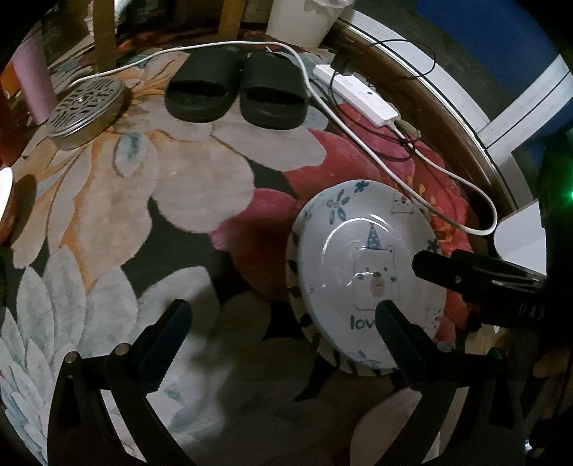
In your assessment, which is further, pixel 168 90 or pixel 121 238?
pixel 168 90

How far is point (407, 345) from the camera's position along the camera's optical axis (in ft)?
0.247

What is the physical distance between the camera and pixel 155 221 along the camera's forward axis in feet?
0.594

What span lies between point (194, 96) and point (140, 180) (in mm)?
148

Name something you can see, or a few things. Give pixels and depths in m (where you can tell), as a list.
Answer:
- round metal tin (86, 111)
- pink tumbler (32, 82)
- white plate (358, 251): 0.212 m

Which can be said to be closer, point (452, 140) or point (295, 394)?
point (295, 394)

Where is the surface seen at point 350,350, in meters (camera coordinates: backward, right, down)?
(-0.151, 0.051, 0.086)

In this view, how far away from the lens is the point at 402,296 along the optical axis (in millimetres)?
207

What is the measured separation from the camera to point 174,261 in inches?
6.89

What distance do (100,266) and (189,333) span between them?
0.107 m

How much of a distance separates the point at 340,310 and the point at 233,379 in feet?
0.362

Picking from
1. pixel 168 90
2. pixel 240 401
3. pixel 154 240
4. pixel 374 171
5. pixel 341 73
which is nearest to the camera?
pixel 240 401

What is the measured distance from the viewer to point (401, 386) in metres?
0.187

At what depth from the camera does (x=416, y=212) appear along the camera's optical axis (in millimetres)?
220

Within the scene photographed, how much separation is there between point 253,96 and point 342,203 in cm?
18.4

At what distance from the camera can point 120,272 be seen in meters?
0.155

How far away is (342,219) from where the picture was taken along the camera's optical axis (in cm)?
21.2

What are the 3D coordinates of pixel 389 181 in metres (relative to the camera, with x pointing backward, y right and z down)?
(-0.294, 0.153, -0.084)
